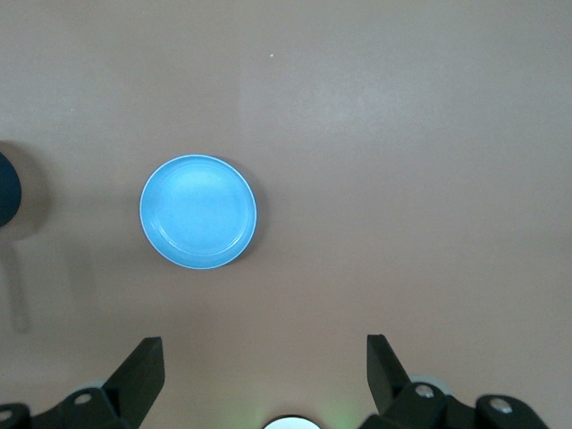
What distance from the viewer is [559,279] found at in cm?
63.4

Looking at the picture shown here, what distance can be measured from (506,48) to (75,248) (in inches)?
31.81

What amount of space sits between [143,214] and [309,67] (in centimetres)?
36.9

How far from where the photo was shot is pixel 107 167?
0.59 meters

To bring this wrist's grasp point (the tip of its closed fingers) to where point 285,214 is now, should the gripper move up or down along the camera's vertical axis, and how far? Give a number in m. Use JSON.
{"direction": "up", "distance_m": 0.062}

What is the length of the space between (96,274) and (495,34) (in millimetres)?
796

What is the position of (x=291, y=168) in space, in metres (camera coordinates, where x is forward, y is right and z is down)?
(0.591, 0.006, -0.081)

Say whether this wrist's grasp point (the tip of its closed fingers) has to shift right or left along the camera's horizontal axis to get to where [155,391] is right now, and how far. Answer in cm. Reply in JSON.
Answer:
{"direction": "left", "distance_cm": 4.3}

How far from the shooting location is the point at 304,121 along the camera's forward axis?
22.64 inches

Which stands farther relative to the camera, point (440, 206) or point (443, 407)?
point (440, 206)

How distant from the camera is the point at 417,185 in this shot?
59.8 cm

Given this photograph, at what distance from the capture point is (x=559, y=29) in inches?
21.48

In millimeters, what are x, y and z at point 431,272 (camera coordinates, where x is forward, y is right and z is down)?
(631, 262, 103)

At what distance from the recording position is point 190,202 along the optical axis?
59.4cm

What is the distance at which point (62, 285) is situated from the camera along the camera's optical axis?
2.085ft

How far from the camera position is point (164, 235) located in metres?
0.60

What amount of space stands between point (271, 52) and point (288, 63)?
0.03 m

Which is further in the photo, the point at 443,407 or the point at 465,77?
the point at 465,77

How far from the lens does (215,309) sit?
2.116 feet

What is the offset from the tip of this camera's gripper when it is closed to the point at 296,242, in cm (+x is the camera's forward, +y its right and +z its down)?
(45.4, 2.5, -1.2)

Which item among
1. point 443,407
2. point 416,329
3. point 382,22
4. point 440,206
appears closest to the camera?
point 443,407

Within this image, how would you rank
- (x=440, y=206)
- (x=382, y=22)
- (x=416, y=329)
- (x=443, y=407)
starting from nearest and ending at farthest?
(x=443, y=407) → (x=382, y=22) → (x=440, y=206) → (x=416, y=329)

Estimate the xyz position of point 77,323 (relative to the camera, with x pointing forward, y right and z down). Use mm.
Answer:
(652, -401, 204)

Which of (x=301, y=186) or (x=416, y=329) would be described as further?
(x=416, y=329)

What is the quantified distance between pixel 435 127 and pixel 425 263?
0.787 feet

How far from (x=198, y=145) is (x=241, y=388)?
0.47m

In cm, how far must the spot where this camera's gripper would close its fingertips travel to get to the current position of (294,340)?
52.7
